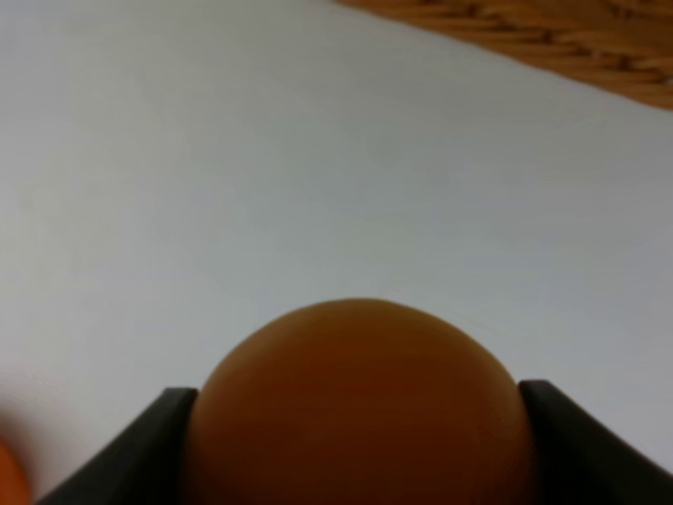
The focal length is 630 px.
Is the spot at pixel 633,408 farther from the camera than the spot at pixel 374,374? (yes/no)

yes

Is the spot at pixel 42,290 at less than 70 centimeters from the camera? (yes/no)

yes

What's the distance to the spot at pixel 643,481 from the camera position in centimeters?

Roughly 8.1 centimeters from the viewpoint.

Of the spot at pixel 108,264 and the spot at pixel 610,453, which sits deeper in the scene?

The spot at pixel 108,264 is deeper.

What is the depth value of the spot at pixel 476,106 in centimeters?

The depth is 26.6 centimeters.

